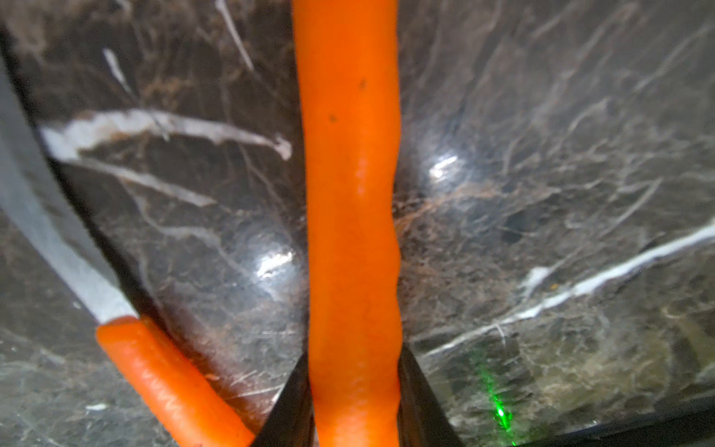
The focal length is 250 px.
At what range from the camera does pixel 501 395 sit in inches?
4.44

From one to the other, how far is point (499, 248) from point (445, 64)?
4.9 cm

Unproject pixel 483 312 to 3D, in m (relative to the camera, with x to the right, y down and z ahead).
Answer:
(0.044, 0.029, 0.086)

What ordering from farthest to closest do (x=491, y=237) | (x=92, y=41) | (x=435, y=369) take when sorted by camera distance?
(x=435, y=369) → (x=491, y=237) → (x=92, y=41)

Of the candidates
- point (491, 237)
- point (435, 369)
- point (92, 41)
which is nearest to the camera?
point (92, 41)

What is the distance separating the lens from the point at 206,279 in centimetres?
7.5

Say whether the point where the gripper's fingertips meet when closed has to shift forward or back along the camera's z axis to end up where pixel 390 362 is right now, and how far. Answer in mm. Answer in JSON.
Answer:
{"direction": "back", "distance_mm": 17}

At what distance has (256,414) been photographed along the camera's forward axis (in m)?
0.11

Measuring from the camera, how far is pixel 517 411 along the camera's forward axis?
0.397 feet

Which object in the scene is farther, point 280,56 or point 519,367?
point 519,367

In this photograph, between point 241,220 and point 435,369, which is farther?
point 435,369

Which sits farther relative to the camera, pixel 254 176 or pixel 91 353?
pixel 91 353

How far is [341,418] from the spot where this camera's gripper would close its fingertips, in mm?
20

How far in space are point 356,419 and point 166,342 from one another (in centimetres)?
6.6

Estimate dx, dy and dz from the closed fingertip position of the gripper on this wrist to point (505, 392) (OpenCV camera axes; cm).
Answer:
(6.6, 2.0, 1.7)

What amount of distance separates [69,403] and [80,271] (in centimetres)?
8.3

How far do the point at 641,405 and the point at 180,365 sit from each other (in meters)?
0.20

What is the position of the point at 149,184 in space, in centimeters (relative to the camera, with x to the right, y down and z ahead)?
(-5.0, -0.9, 6.1)

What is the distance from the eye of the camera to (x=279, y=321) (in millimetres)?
85

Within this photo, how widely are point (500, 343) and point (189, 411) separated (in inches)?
4.53

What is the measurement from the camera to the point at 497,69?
0.05 meters

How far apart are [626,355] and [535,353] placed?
0.04m

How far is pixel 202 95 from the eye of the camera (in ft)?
0.17

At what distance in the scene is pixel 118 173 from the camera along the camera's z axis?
2.32 inches

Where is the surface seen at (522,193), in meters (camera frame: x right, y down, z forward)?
(0.043, -0.007, 0.065)

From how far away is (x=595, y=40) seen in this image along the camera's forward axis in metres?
0.05

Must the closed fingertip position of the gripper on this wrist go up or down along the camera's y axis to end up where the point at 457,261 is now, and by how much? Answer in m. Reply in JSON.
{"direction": "up", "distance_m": 0.040}
